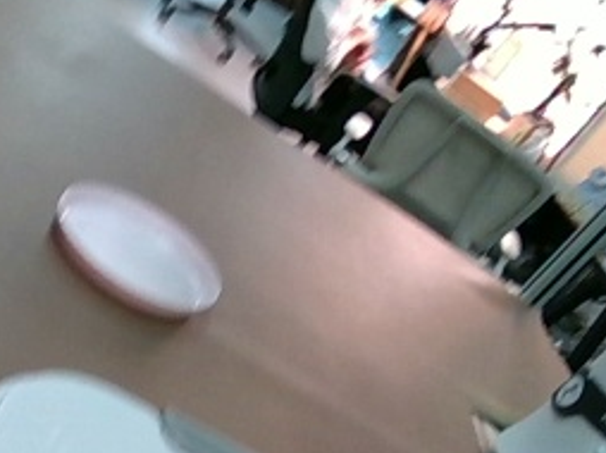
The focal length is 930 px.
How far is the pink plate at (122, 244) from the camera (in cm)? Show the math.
True span ~ 18.7 cm
Edge pixels: (60, 197), (211, 305)
Span in the image = sqrt((211 - 60)**2 + (305 - 197)**2) = 186 px
Distance from the camera = focal length * true span / span in the image = 930 * 18.7 / 186 = 93.5 cm
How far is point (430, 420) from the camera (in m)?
1.089
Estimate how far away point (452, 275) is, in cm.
161.6
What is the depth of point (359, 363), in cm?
110.3
